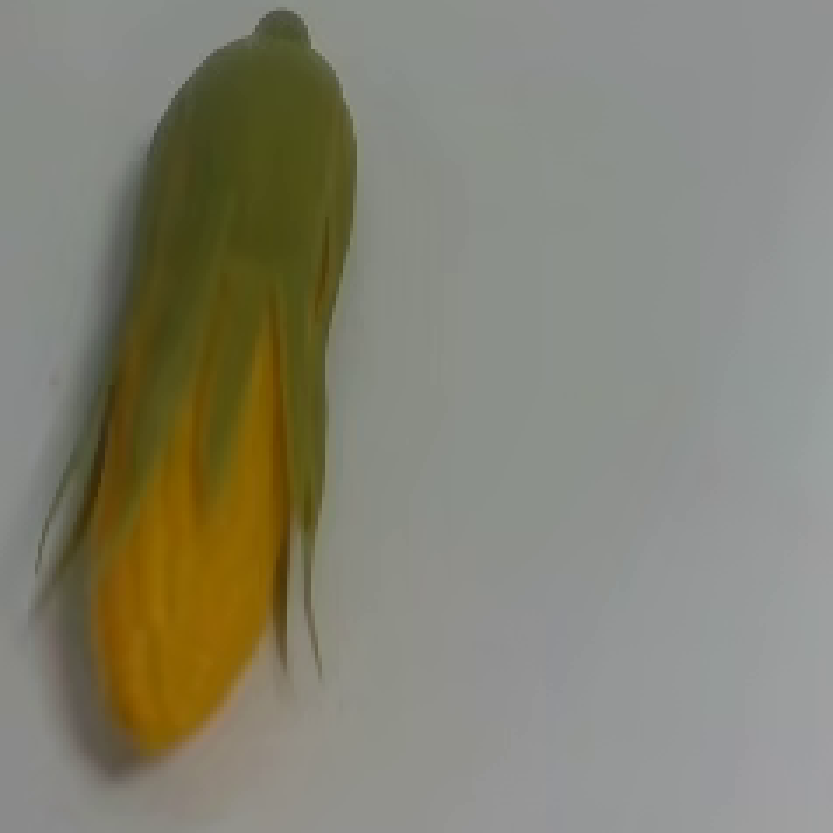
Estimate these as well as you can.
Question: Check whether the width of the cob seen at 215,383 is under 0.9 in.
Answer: no

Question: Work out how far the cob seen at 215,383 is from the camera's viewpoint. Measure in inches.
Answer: 16.9

